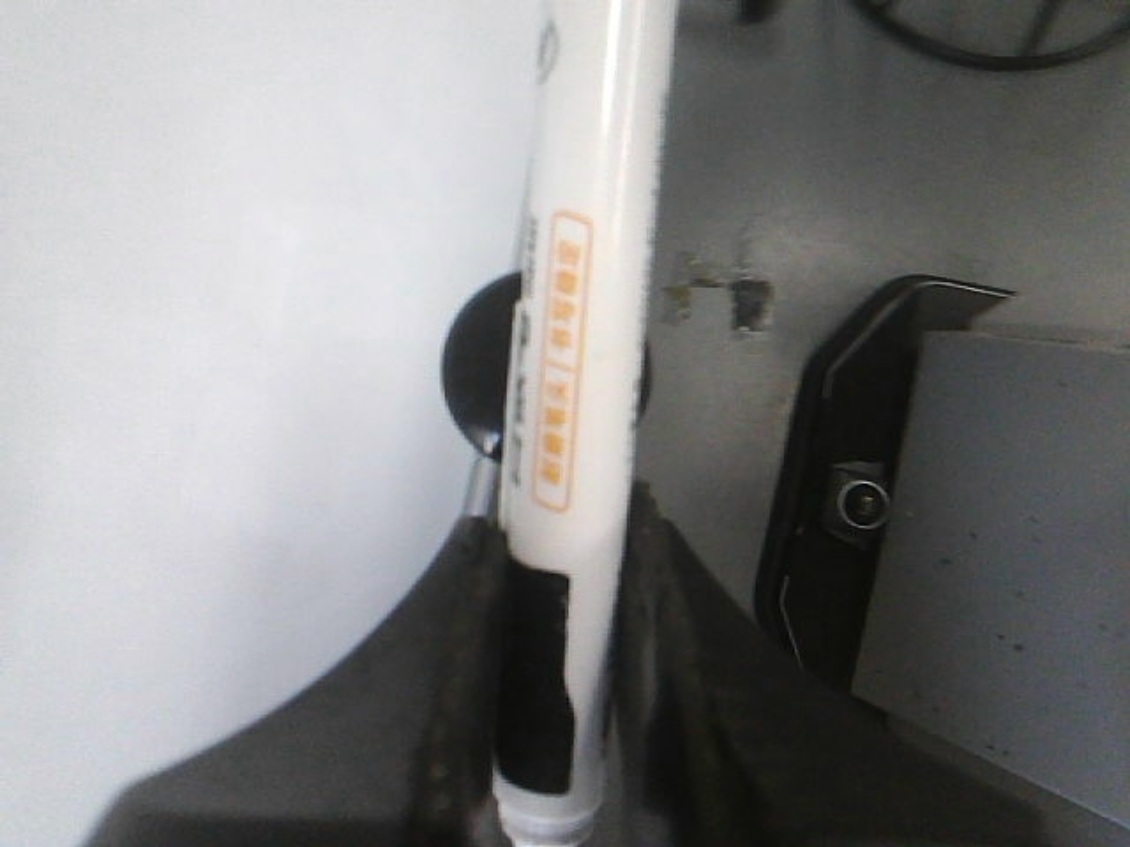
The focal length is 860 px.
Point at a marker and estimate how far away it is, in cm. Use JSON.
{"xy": [606, 48], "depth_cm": 9.6}
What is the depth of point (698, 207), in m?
1.067
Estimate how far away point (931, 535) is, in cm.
77.7
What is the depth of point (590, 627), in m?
0.107
